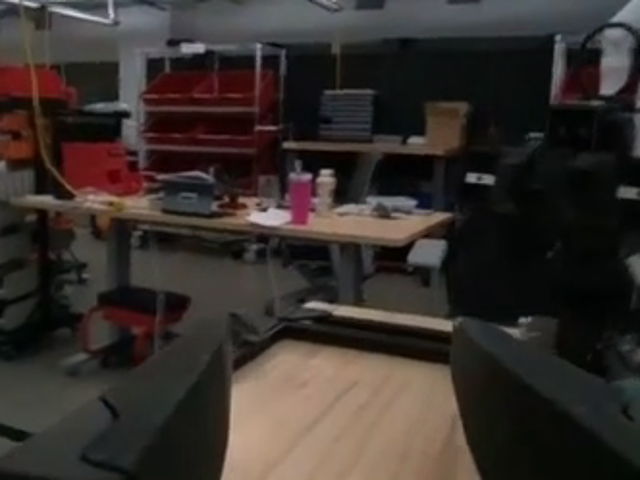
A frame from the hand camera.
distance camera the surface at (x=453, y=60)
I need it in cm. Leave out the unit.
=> 471.0
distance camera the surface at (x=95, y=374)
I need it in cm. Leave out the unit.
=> 284.3
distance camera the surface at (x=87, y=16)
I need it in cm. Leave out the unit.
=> 529.6
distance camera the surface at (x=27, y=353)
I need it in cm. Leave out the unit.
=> 308.1
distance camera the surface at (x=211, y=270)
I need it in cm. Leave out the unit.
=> 439.2
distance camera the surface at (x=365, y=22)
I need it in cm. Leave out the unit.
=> 523.1
